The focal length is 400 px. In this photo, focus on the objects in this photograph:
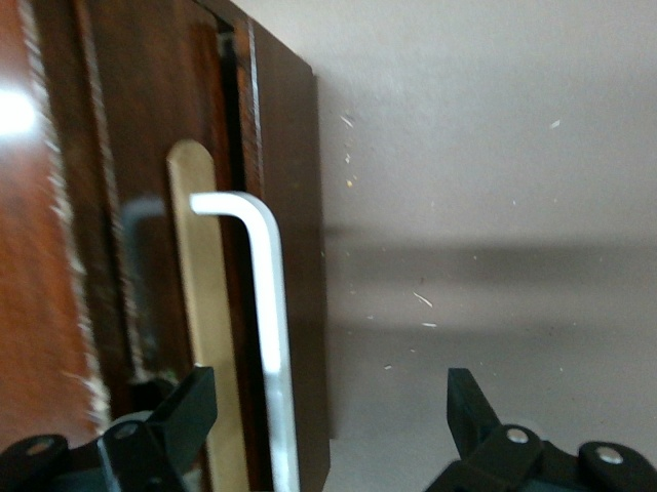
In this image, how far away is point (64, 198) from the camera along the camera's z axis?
10.9cm

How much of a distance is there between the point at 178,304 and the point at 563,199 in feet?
0.824

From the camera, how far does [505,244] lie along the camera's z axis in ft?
0.928

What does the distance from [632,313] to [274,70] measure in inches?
11.17

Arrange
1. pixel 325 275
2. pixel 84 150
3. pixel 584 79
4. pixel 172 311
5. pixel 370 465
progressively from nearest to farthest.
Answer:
pixel 84 150, pixel 172 311, pixel 584 79, pixel 325 275, pixel 370 465

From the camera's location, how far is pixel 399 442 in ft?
1.104

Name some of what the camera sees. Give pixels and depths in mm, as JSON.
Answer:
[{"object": "thin pale wood strip", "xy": [205, 308], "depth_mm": 169}]

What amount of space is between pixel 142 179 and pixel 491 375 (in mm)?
281

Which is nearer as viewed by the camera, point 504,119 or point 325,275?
point 504,119

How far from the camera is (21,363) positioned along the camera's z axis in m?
0.126

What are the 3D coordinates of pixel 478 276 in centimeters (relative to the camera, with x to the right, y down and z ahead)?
(10.8, 1.9, 29.2)

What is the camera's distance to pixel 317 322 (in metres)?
0.301

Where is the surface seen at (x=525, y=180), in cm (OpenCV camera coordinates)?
(13.3, -4.8, 27.1)

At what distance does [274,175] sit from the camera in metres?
0.211

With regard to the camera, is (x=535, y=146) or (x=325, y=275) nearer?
(x=535, y=146)

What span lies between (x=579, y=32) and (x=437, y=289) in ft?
0.623

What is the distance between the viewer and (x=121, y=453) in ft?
0.329

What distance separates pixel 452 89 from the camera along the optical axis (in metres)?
0.270
